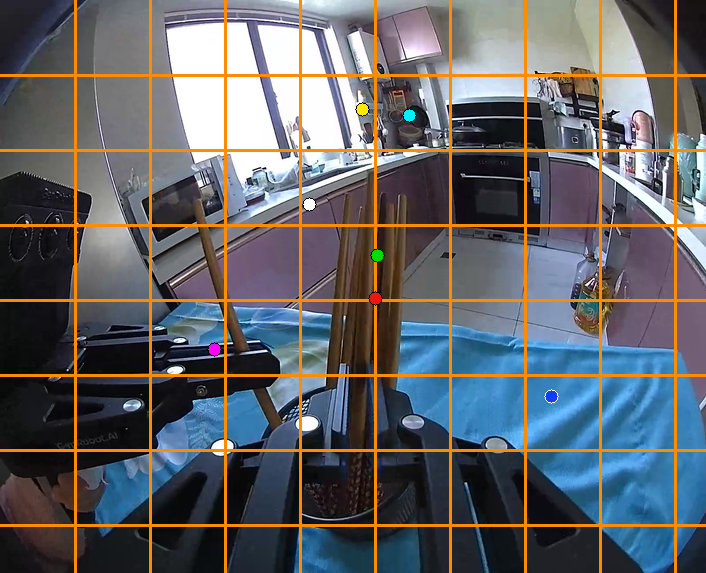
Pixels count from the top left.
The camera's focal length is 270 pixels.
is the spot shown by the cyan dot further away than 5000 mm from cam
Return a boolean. false
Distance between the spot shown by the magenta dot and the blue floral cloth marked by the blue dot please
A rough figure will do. 279 mm
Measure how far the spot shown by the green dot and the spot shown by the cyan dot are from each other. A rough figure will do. 2818 mm
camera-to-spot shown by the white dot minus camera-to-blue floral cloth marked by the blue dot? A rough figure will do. 837 mm
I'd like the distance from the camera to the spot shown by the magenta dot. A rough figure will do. 120 mm
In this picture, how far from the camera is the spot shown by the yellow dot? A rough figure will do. 1891 mm
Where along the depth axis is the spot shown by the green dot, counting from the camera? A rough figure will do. 145 mm
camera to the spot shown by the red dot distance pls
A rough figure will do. 143 mm
